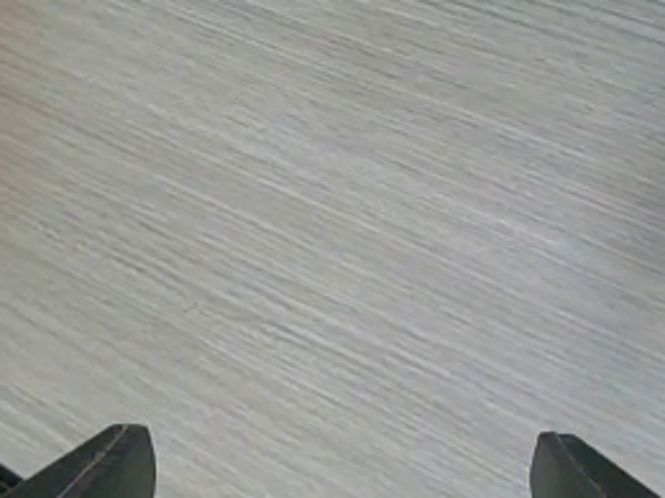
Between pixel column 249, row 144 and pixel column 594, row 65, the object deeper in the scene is pixel column 249, row 144.
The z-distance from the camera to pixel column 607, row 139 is 12.6 inches.
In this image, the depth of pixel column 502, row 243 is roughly 13.4 inches.
